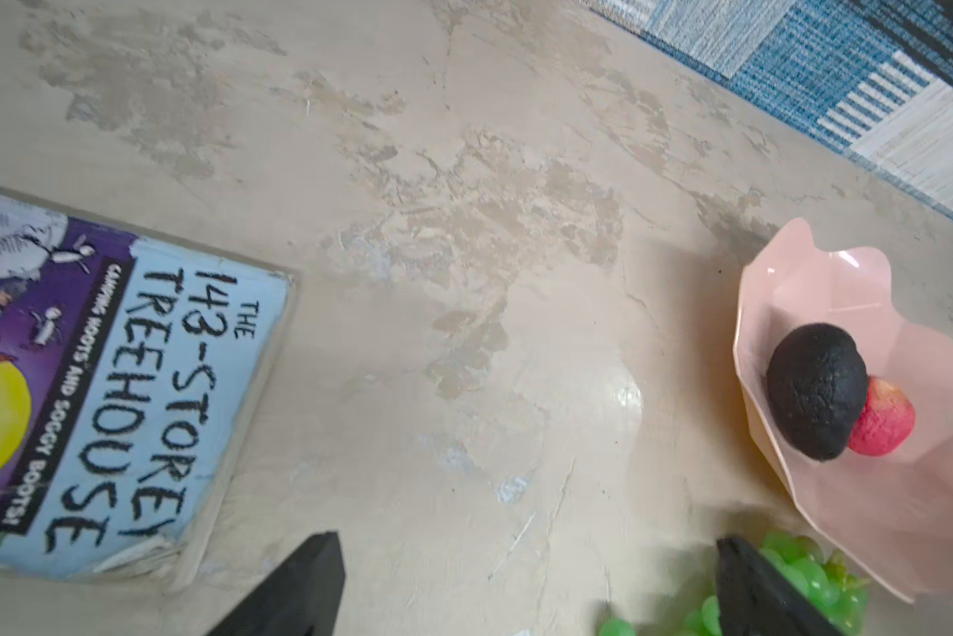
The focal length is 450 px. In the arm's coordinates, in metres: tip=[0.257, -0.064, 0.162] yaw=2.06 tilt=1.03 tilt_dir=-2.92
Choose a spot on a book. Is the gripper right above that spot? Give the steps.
Book: at (94, 339)
Spot straight below the gripper: (397, 570)
Error right in the picture: about -0.134 m
Error up in the picture: about 0.077 m
Picture right, in the arm's axes = (cos(yaw), sin(yaw)) = (cos(2.06), sin(2.06)) = (-0.470, 0.883)
Picture up, in the arm's axes = (-sin(yaw), cos(yaw)) = (-0.883, -0.470)
Move = error right * picture right + error up * picture up = -0.134 * (-0.470, 0.883) + 0.077 * (-0.883, -0.470) = (-0.005, -0.155) m
New position = tip + move = (0.257, -0.064) + (-0.005, -0.155) = (0.252, -0.219) m
Distance to move = sqrt((-0.005)^2 + (-0.155)^2) = 0.155 m
Lined up (within 0.02 m)? 0.155 >= 0.02, so no
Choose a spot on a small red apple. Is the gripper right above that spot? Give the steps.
Small red apple: at (886, 423)
Spot straight below the gripper: (397, 570)
Error right in the picture: about 0.325 m
Error up in the picture: about 0.082 m
Picture right, in the arm's axes = (cos(yaw), sin(yaw)) = (cos(2.06), sin(2.06)) = (-0.470, 0.883)
Picture up, in the arm's axes = (-sin(yaw), cos(yaw)) = (-0.883, -0.470)
Move = error right * picture right + error up * picture up = 0.325 * (-0.470, 0.883) + 0.082 * (-0.883, -0.470) = (-0.225, 0.248) m
New position = tip + move = (0.257, -0.064) + (-0.225, 0.248) = (0.032, 0.184) m
Distance to move = sqrt((-0.225)^2 + 0.248^2) = 0.335 m
Lined up (within 0.02 m)? 0.335 >= 0.02, so no
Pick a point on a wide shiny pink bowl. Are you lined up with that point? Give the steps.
Wide shiny pink bowl: at (904, 506)
Spot straight below the gripper: (397, 570)
Error right in the picture: about 0.356 m
Error up in the picture: about 0.034 m
Picture right, in the arm's axes = (cos(yaw), sin(yaw)) = (cos(2.06), sin(2.06)) = (-0.470, 0.883)
Picture up, in the arm's axes = (-sin(yaw), cos(yaw)) = (-0.883, -0.470)
Move = error right * picture right + error up * picture up = 0.356 * (-0.470, 0.883) + 0.034 * (-0.883, -0.470) = (-0.197, 0.298) m
New position = tip + move = (0.257, -0.064) + (-0.197, 0.298) = (0.060, 0.234) m
Distance to move = sqrt((-0.197)^2 + 0.298^2) = 0.357 m
Lined up (within 0.02 m)? 0.357 >= 0.02, so no
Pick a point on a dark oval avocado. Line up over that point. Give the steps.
Dark oval avocado: at (815, 378)
Spot straight below the gripper: (397, 570)
Error right in the picture: about 0.251 m
Error up in the picture: about 0.102 m
Picture right, in the arm's axes = (cos(yaw), sin(yaw)) = (cos(2.06), sin(2.06)) = (-0.470, 0.883)
Picture up, in the arm's axes = (-sin(yaw), cos(yaw)) = (-0.883, -0.470)
Move = error right * picture right + error up * picture up = 0.251 * (-0.470, 0.883) + 0.102 * (-0.883, -0.470) = (-0.208, 0.174) m
New position = tip + move = (0.257, -0.064) + (-0.208, 0.174) = (0.049, 0.110) m
Distance to move = sqrt((-0.208)^2 + 0.174^2) = 0.271 m
Already lined up (within 0.02 m)? 0.271 >= 0.02, so no
